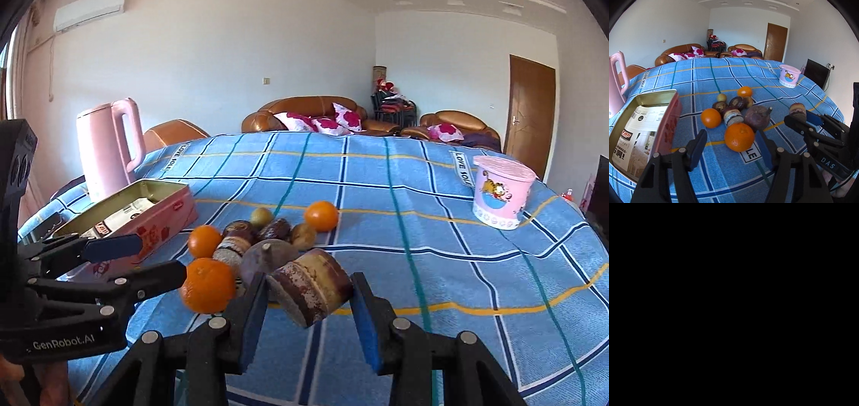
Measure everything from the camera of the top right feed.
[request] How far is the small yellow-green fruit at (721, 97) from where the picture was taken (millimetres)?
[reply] ~225mm
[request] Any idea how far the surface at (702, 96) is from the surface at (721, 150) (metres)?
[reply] ~0.162m
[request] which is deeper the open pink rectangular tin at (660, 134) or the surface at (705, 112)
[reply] The surface at (705, 112)
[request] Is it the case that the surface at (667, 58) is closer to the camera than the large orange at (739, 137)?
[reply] Nope
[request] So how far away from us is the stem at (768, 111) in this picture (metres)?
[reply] ~0.147m
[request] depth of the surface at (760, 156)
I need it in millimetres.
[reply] ~134mm
